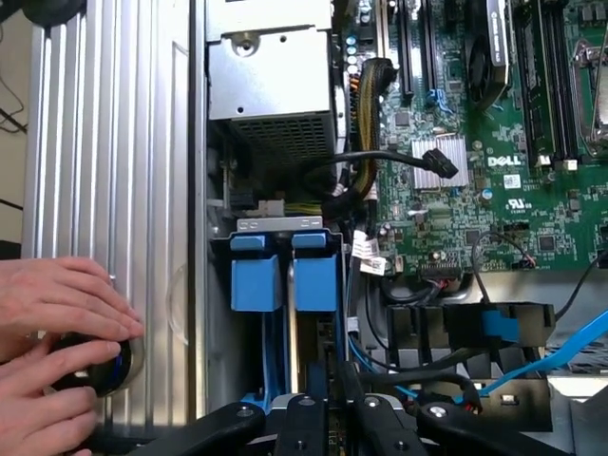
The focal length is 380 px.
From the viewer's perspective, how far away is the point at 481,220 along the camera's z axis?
318 mm

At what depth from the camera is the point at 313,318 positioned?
19.4 centimetres

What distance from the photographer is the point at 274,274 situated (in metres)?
0.20

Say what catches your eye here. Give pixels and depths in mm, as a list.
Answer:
- ribbed case wall (105, 143): 393 mm

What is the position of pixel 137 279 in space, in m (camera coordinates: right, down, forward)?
(-0.167, 0.048, 0.374)

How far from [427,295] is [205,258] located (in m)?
0.19

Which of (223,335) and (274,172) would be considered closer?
(223,335)

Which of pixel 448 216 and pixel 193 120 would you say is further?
pixel 448 216

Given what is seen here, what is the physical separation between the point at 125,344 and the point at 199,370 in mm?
205

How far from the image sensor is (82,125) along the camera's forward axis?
15.76 inches

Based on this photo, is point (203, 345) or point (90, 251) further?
point (90, 251)

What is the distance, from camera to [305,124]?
0.674 ft

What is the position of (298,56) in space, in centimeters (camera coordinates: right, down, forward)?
(-0.2, -9.1, 19.3)

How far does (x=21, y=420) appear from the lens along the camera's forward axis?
270 millimetres

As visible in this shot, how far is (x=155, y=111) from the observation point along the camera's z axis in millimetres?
393

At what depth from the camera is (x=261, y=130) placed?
21.0cm

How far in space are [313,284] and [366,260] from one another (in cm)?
8.7

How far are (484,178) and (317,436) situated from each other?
29.4 cm
